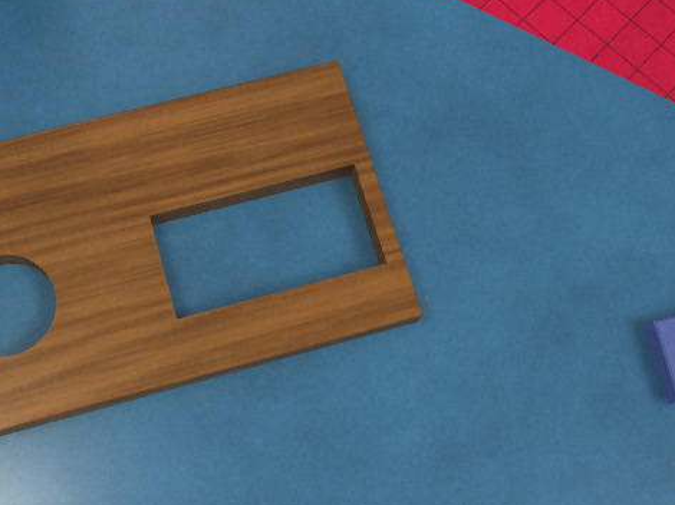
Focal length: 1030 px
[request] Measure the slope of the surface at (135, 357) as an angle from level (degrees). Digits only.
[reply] 0
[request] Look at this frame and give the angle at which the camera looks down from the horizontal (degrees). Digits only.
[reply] 72
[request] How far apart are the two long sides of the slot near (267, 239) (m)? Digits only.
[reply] 0.039
